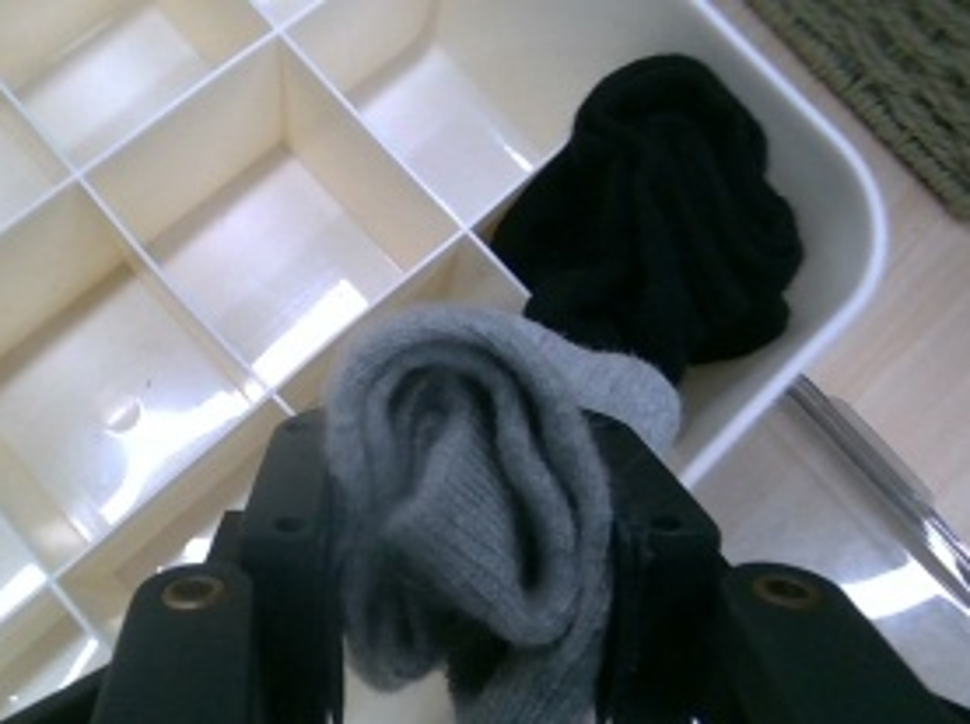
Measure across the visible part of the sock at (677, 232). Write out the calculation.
Real size ≈ 5.8 cm
Edge pixels: (562, 152), (786, 308)
Size in the image = √((786 − 562)² + (308 − 152)²) = 273 px
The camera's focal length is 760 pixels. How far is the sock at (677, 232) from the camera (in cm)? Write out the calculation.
Distance = focal length × real size ÷ size in the image = 760 × 5.8 ÷ 273 = 16.1 cm
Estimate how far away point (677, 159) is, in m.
0.157
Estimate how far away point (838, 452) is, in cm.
22.4
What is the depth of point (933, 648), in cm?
21.7
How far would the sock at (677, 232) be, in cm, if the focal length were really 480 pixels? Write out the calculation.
Distance = focal length × real size ÷ size in the image = 480 × 5.8 ÷ 273 = 10.2 cm
